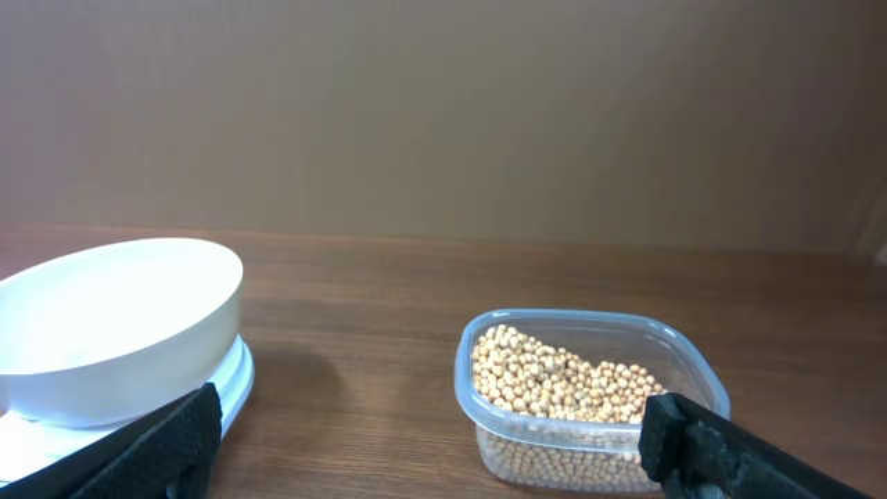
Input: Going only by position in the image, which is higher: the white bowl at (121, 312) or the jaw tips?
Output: The white bowl at (121, 312).
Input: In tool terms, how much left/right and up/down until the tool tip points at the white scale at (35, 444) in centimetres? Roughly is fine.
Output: 25 cm left, then 15 cm down.
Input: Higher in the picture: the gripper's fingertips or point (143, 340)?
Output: Point (143, 340).
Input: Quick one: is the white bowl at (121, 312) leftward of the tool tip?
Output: Yes.
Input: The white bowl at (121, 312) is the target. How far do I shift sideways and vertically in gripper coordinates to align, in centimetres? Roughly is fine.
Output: 26 cm left, then 13 cm down.
